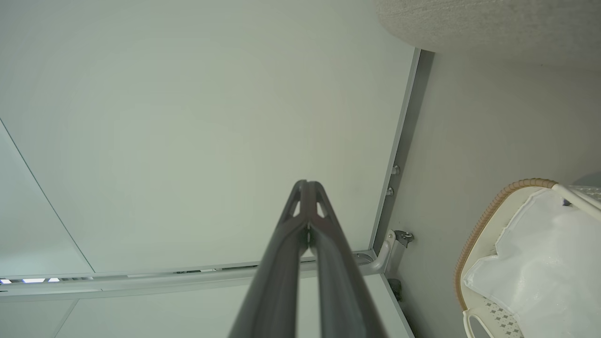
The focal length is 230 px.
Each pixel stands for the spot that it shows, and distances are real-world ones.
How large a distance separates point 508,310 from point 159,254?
112.4cm

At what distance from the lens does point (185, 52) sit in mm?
602

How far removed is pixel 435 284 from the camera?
2.431ft

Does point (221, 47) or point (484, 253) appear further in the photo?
point (221, 47)

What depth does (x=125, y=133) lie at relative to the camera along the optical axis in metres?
0.677

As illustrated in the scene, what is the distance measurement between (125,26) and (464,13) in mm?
730

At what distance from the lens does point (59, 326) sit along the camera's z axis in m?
0.741

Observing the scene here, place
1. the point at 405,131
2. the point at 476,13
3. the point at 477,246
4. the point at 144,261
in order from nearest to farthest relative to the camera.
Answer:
the point at 476,13, the point at 477,246, the point at 405,131, the point at 144,261

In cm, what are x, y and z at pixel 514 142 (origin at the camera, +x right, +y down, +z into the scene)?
(46.0, -9.2, 47.8)

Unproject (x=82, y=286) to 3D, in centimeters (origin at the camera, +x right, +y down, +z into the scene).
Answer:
(-87.3, 40.2, 86.8)

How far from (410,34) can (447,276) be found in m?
0.681

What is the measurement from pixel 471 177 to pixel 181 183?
885 mm

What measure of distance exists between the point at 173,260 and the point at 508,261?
43.50 inches

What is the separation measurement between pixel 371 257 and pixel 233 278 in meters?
0.644

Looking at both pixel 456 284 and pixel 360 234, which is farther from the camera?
pixel 360 234

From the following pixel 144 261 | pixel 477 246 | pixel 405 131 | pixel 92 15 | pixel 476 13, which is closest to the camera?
pixel 476 13

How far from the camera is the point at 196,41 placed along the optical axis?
1.945ft

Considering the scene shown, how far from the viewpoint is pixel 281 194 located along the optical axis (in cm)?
86.2

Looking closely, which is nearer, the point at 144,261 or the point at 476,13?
the point at 476,13

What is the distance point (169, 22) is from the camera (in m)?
0.564

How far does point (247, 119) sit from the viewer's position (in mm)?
709

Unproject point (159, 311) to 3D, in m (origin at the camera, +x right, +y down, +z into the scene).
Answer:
(-0.529, 0.468, 0.832)

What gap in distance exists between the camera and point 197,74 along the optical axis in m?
0.632
